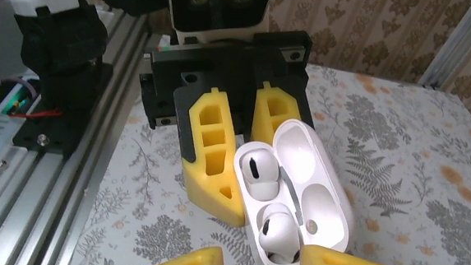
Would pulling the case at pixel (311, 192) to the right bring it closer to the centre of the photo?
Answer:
No.
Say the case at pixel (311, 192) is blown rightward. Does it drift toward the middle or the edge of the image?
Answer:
The edge.
